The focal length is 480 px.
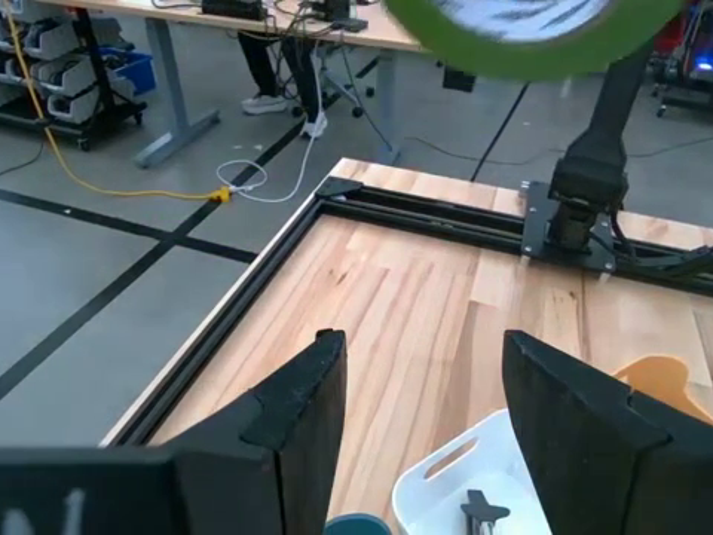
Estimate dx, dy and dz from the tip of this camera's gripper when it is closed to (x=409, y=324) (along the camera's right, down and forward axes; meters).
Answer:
(0.047, 0.048, 0.460)

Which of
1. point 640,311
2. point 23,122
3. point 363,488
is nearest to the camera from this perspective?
point 363,488

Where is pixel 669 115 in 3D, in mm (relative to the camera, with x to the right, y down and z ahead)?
(2256, -1099, 3322)

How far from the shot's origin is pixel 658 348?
21.20 inches

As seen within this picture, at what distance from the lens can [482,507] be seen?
36.4 centimetres

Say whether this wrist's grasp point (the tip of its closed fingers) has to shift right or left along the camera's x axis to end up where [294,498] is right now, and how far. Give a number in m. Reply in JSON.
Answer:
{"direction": "left", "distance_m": 0.025}

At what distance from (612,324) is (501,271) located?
0.154m

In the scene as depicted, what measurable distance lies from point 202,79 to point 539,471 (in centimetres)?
397.4

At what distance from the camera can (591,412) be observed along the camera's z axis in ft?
0.221

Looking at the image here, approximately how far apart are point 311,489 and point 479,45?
186mm

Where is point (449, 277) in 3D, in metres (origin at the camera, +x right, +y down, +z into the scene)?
(0.125, 0.013, 0.637)

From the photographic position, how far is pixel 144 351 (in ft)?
5.359

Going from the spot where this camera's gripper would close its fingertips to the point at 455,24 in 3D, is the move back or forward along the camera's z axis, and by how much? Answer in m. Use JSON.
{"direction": "forward", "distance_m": 0.090}

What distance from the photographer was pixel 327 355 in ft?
0.297

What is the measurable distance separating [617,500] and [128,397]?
5.398 ft

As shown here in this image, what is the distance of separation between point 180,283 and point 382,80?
56.95 inches

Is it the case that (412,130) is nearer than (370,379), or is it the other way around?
(370,379)

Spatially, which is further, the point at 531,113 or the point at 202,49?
the point at 202,49

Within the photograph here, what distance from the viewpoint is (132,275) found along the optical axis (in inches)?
75.92

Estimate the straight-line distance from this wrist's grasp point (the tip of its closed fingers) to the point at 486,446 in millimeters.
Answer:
318

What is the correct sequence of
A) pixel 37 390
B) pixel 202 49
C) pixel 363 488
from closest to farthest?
1. pixel 363 488
2. pixel 37 390
3. pixel 202 49

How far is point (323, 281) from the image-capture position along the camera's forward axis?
0.628 metres

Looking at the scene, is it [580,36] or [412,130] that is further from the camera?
[412,130]

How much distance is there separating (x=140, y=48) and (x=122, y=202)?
1794 mm

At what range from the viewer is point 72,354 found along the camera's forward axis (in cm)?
162.2

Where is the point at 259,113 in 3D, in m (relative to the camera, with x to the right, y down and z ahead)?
(-0.623, -0.993, 3.151)

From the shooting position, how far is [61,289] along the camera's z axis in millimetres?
1872
